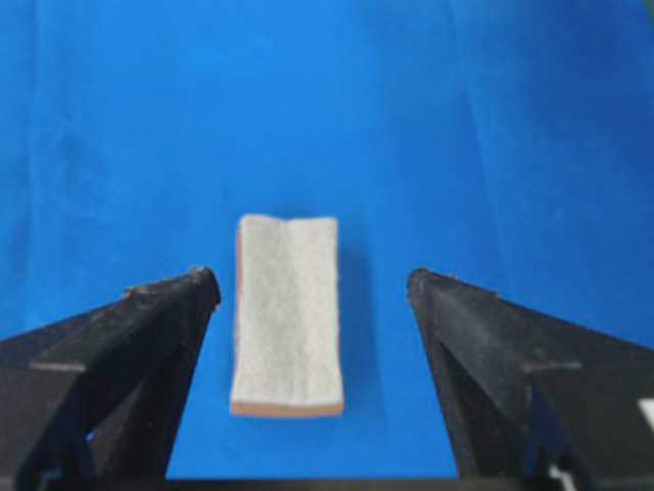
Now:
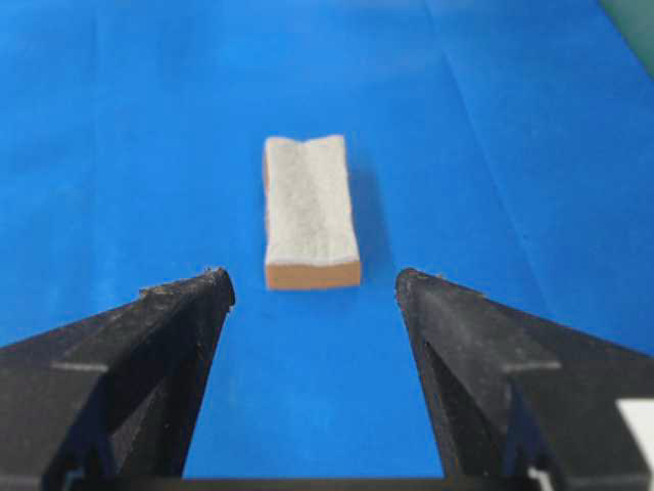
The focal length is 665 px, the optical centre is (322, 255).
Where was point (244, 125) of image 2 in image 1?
[217, 175]
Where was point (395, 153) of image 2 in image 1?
[394, 232]
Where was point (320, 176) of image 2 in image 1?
[304, 275]
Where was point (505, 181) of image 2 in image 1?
[515, 281]
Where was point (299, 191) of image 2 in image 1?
[278, 297]
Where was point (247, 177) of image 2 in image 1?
[216, 253]
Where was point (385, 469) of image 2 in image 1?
out of view
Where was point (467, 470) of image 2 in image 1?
on the gripper
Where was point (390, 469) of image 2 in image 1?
out of view
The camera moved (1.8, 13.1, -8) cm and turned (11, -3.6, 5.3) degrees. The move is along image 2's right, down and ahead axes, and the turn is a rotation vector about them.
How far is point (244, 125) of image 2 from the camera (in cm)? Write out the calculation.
In image 1: (217, 175)
Lens distortion: small
Without the rotation = (217, 175) rotated by (-11, 3.6, -5.3) degrees = (259, 311)
Parallax in y = 311 - 125 = 186 px
Pixels from centre = 311 - 255 = 56 px
Depth = (focal length * move down - pixels from centre * move ahead) / parallax = (665 * 13.1 - 56 * (-8)) / 186 = (8711.5 - (-448)) / 186 = 9159.5 / 186 = 49.2 cm
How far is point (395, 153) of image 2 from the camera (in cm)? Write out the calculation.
In image 1: (394, 232)
Lens distortion: small
Without the rotation = (394, 232) rotated by (-11, 3.6, -5.3) degrees = (441, 352)
Parallax in y = 352 - 153 = 199 px
Pixels from centre = 352 - 255 = 97 px
Depth = (focal length * move down - pixels from centre * move ahead) / parallax = (665 * 13.1 - 97 * (-8)) / 199 = (8711.5 - (-776)) / 199 = 9487.5 / 199 = 47.7 cm
